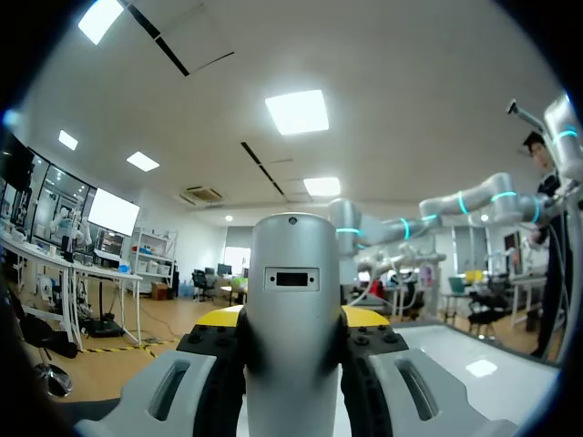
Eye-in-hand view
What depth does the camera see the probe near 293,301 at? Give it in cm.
around 8 centimetres
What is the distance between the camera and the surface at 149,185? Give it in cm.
around 356 centimetres
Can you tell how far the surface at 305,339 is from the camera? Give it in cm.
around 7 centimetres
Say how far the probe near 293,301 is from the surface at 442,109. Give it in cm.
around 252 centimetres
